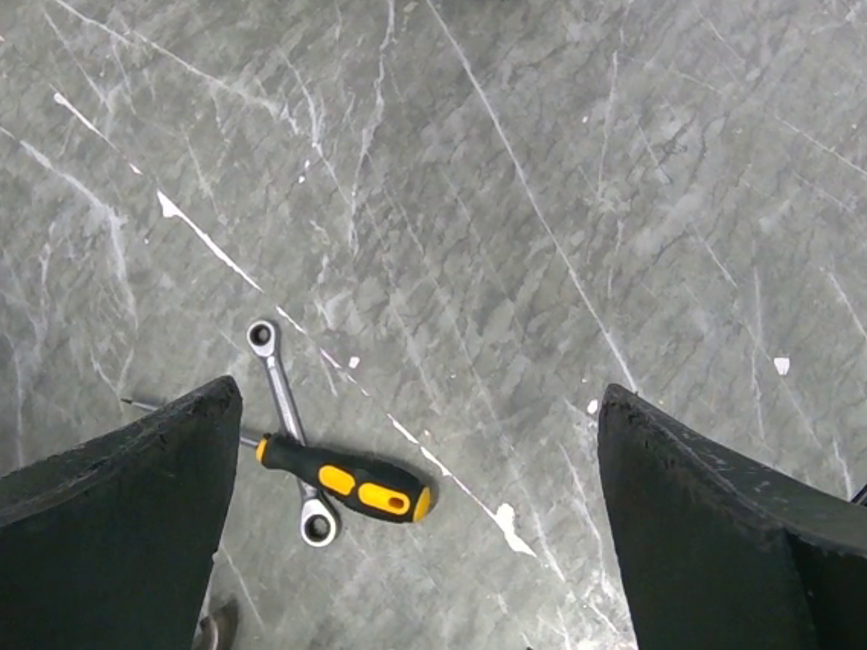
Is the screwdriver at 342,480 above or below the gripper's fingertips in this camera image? Below.
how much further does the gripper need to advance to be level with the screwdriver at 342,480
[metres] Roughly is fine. 0.08 metres.
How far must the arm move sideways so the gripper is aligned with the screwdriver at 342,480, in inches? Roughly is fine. 2 inches left.
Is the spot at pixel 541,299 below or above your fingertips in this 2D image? Above.
